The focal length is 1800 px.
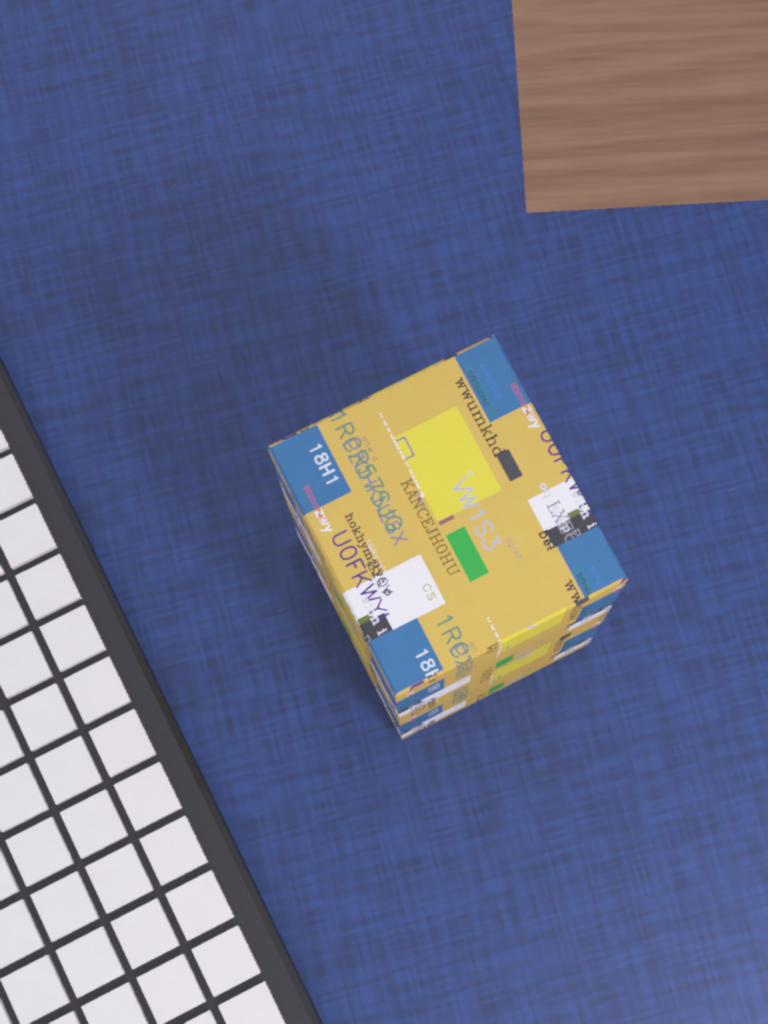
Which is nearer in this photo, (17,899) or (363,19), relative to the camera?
(17,899)

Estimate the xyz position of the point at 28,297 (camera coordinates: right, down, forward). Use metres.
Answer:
(-0.124, -0.075, 0.627)

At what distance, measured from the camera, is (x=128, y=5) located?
2.133 feet

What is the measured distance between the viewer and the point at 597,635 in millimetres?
597

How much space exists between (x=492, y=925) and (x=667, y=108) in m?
0.288

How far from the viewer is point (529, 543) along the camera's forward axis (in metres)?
0.481

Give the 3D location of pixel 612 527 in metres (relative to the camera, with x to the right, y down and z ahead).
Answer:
(0.077, 0.005, 0.605)

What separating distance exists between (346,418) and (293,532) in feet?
0.406

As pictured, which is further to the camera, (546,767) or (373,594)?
(546,767)

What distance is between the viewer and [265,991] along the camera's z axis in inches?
21.99

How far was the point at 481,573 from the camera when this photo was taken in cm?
47.9

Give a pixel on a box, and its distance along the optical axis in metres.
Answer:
(448, 535), 0.482 metres

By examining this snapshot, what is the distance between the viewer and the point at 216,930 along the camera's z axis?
1.856ft

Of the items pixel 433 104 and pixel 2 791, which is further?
pixel 433 104

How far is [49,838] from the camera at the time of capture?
570mm

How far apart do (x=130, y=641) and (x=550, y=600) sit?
168mm

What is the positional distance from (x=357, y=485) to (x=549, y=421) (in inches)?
5.70

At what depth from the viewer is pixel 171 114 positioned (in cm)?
64.1
